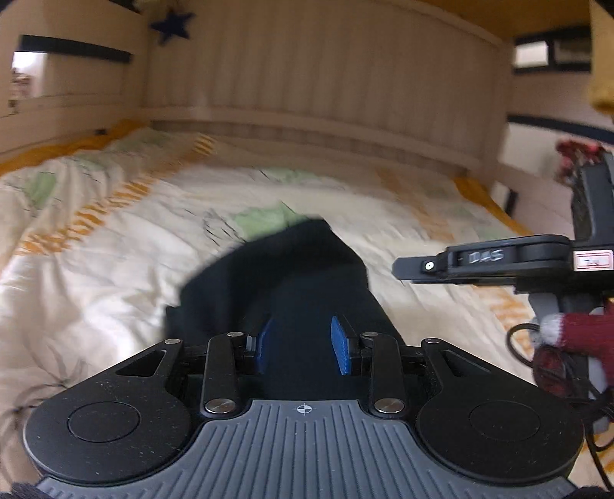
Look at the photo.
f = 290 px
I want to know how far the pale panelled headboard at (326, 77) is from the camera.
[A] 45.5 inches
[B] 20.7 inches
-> A
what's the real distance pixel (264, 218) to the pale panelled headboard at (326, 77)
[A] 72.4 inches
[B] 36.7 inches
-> B
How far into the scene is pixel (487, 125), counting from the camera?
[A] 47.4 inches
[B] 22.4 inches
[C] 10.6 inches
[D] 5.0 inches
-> A
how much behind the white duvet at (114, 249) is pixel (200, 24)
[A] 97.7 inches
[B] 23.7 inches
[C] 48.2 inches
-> B
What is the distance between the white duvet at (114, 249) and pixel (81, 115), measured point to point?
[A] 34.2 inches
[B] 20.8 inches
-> A
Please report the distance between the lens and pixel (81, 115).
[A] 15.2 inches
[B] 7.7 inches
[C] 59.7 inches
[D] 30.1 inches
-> D
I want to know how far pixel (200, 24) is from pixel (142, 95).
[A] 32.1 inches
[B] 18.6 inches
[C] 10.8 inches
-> B
